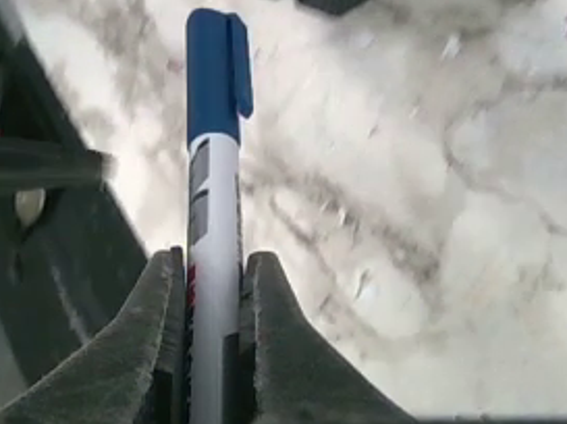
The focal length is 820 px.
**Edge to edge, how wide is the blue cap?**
around 1.4 centimeters

